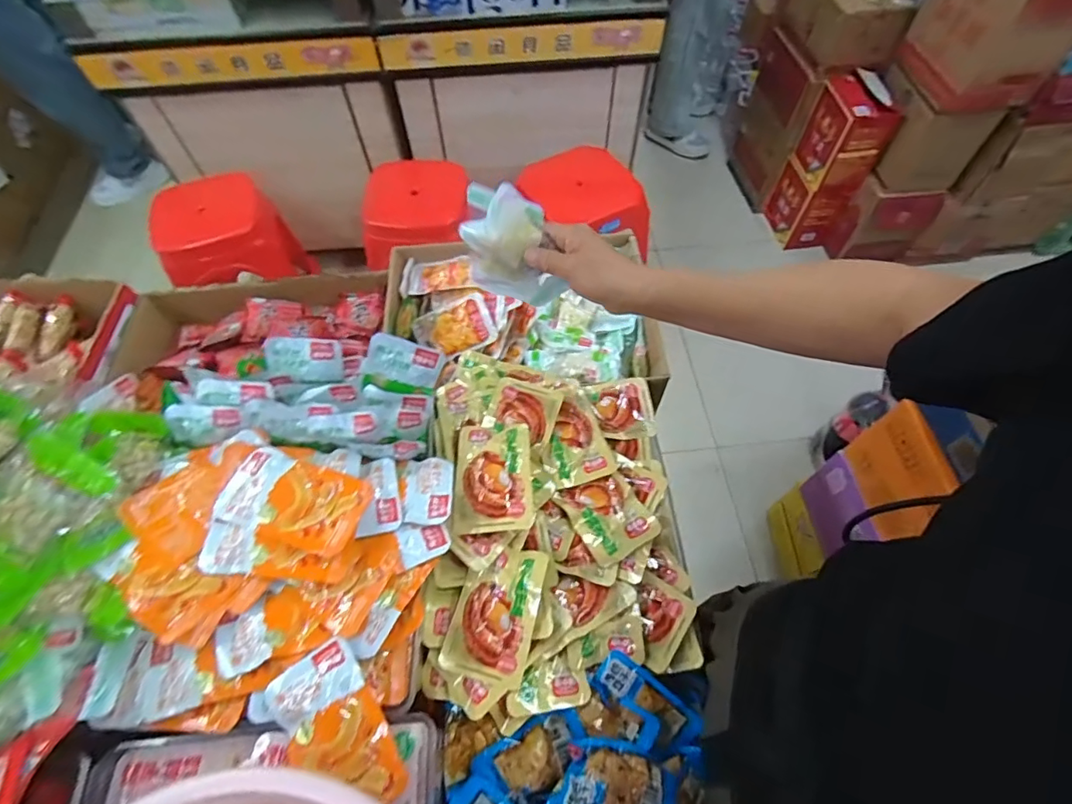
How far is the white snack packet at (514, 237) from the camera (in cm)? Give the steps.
Opposite edges: (500, 184), (541, 305)
Real size ≈ 12.4 cm
Apparent size = √((541 − 500)² + (305 − 184)²) = 128 px
Focal length ≈ 510 px
Depth = focal length × real size ÷ apparent size = 510 × 12.4 ÷ 128 = 49.4 cm
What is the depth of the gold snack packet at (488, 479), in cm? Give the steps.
Opposite edges: (493, 427), (493, 532)
Real size ≈ 10.3 cm
Apparent size = 532 − 427 = 105 px
Depth = focal length × real size ÷ apparent size = 510 × 10.3 ÷ 105 = 50.0 cm
